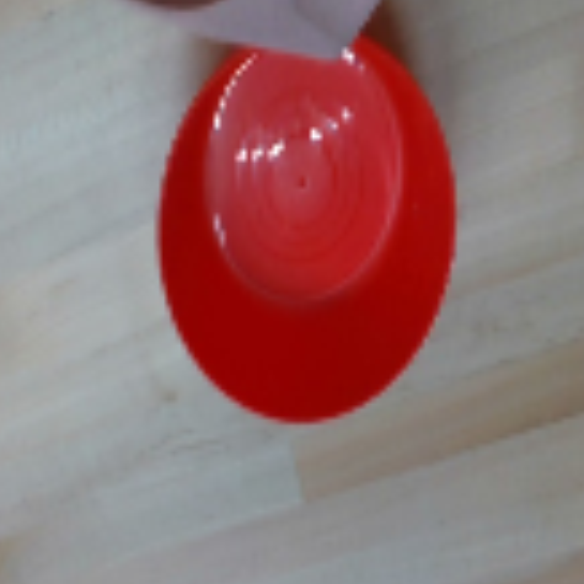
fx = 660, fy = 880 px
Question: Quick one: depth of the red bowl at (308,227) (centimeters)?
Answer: Estimated at 29.4 cm.

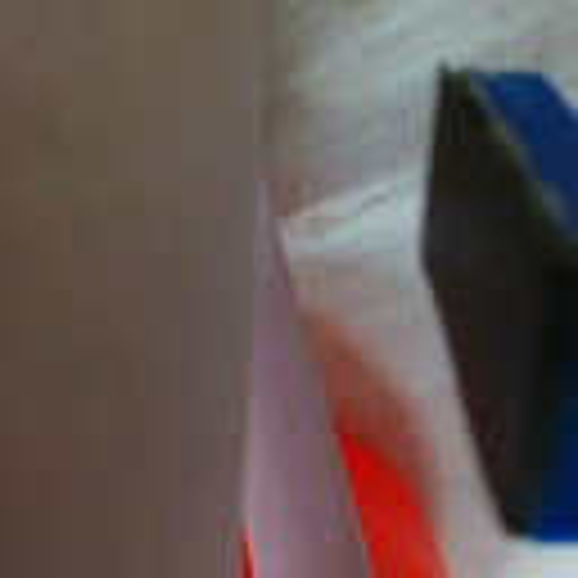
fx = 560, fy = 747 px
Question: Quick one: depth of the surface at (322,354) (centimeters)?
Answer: Estimated at 11.7 cm.

